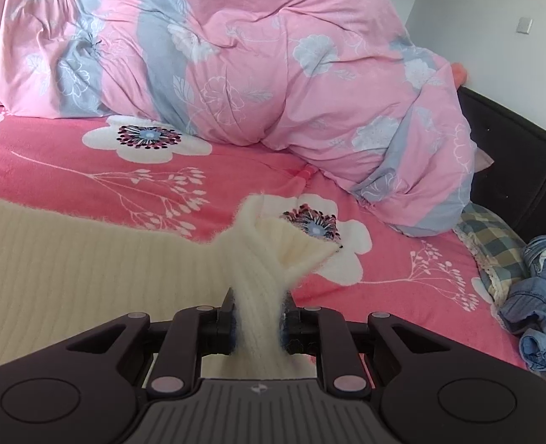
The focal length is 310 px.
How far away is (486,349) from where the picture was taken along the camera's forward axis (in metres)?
0.390

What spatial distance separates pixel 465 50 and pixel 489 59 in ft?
0.862

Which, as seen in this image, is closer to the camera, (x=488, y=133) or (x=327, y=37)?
(x=327, y=37)

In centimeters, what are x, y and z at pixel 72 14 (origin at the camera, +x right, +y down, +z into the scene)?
(-55.1, -57.8, 59.3)

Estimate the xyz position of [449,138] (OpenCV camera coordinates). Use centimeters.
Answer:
(38.3, -17.9, 58.2)

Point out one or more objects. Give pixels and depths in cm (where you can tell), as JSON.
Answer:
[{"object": "quilt", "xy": [262, 60], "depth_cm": 55.8}, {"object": "cream knit garment", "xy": [32, 269]}]

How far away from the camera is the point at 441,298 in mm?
478

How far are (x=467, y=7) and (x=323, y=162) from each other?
168.3 centimetres

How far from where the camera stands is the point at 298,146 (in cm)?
68.9

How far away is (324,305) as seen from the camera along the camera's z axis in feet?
1.256

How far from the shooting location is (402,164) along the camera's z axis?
60.4 centimetres

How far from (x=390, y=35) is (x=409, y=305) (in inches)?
25.25

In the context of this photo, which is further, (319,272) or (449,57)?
(449,57)

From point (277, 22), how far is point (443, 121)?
0.417m

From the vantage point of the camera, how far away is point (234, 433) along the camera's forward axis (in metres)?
0.045

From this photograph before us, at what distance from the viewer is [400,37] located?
689 mm

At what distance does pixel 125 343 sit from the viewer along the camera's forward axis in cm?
7.0

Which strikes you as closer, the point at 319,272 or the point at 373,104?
the point at 319,272
